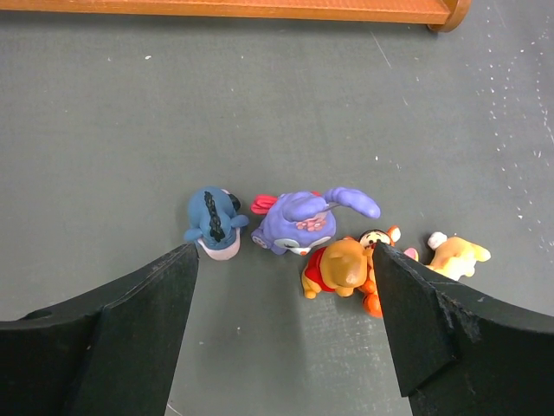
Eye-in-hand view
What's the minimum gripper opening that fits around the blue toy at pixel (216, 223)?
2.9 cm
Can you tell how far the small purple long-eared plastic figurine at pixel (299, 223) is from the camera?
15.1 cm
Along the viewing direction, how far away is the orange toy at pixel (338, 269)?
16.4 cm
